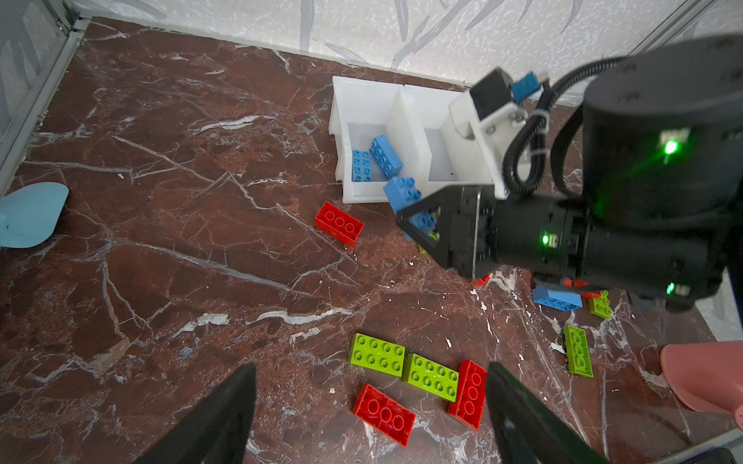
What translation of the gripper, in its own frame, lands the fingertips on the red cube lego at 377,410? (in cm) Count right and down and forward as positive.
=> [1.1, 20.2, 11.0]
Which side of the fingers is the green lego at 424,374 on, and how far over? (in cm) Count right as positive.
=> 6.8
Teleop check — nudging the hand 31 cm forward, would it still be short of the green lego at 424,374? True or false?
=> False.
Tell me the sideways offset of the blue lego at 561,300 relative to the end effector. (in cm) Use signs: + is right.
=> 30.2
Please tell me the depth of the blue lego at 561,300 as seen from the camera. (in cm)
=> 40.4
